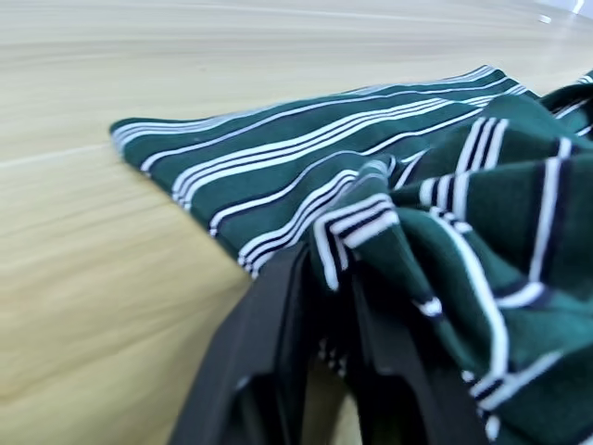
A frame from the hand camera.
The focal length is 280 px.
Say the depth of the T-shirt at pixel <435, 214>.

7.1 centimetres.

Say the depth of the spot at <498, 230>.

6.9 centimetres.

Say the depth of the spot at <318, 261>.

7.0 centimetres.

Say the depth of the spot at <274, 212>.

11.5 centimetres.

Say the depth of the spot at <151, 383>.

8.1 centimetres.

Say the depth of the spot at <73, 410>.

7.4 centimetres.

